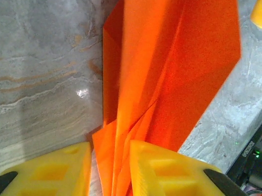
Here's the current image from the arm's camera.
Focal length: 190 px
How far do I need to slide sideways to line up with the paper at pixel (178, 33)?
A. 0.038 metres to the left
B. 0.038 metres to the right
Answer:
B
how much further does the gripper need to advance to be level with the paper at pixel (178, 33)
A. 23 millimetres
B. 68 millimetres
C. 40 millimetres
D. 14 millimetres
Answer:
C
